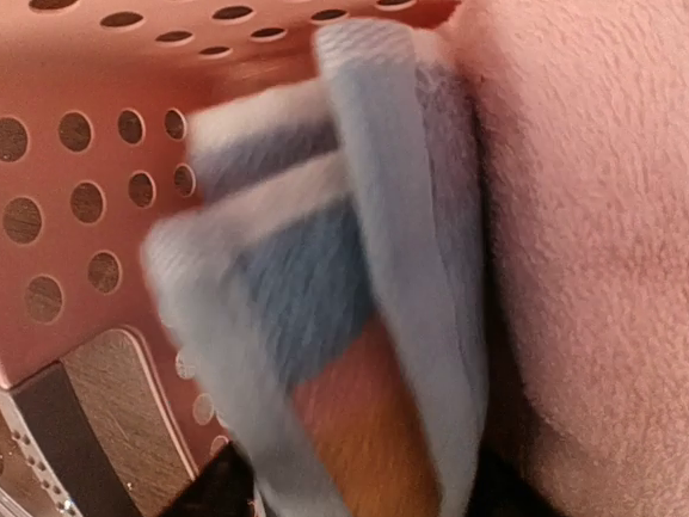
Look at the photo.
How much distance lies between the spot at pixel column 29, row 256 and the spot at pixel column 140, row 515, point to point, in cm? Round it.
6
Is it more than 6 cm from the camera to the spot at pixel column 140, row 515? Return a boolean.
True
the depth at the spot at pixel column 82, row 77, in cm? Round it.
7
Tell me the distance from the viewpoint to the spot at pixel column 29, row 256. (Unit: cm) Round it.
6
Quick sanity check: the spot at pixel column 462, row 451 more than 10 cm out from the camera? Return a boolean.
False
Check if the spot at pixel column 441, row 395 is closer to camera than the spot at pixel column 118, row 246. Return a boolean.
True
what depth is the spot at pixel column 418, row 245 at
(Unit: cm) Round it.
6
